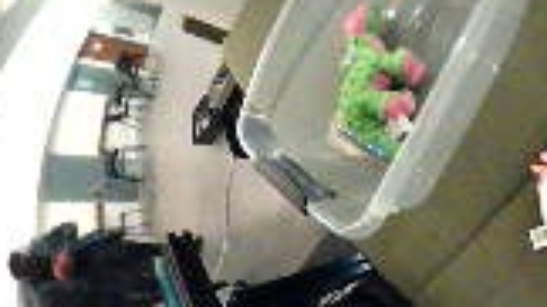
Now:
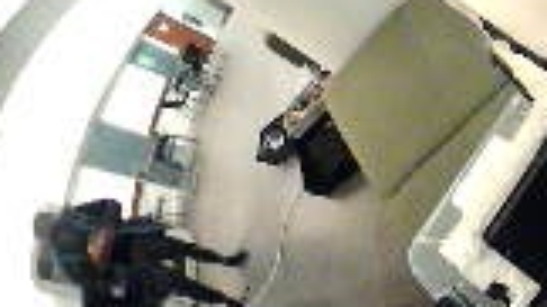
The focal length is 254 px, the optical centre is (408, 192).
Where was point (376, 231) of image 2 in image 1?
hidden
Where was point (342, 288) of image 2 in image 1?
[284, 244]
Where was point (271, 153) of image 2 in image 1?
[205, 133]
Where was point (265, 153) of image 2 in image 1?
[199, 135]
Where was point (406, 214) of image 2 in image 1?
hidden
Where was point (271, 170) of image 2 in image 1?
[209, 151]
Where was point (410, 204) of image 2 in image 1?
hidden
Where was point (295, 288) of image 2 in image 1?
[246, 258]
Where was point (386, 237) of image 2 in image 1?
hidden
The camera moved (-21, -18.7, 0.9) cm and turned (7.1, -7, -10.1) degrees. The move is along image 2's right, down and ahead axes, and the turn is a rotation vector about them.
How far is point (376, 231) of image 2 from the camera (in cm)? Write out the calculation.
In image 1: hidden, so can't triangulate
Depth ≈ 126.8 cm
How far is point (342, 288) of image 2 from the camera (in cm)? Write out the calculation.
In image 1: (284, 244)
Lens distortion: too large to triangulate
Depth ≈ 130.4 cm
